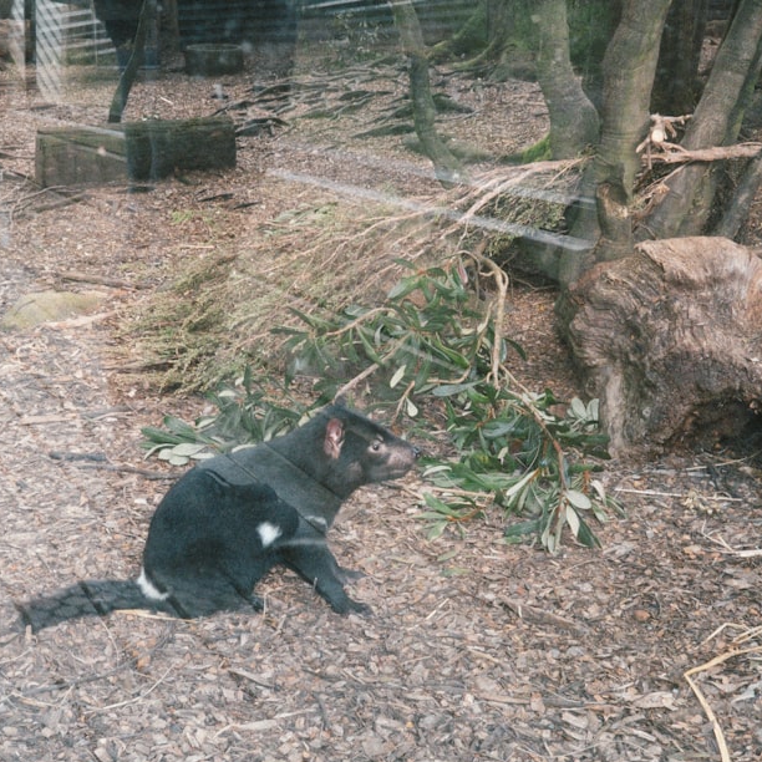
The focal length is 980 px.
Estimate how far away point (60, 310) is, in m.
2.24
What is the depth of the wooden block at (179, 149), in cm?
262.3
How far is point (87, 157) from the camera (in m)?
2.47
